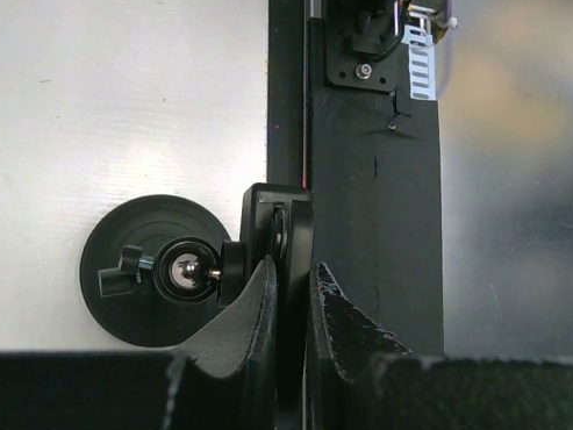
Query: Where along the depth axis is the point at (x=259, y=206), counting from the camera?
Result: 0.16 m
Query: Where along the depth axis is the point at (x=516, y=316), counting from the camera?
Result: 0.44 m
Query: Where along the depth axis is the point at (x=467, y=73), counting from the camera?
Result: 0.45 m
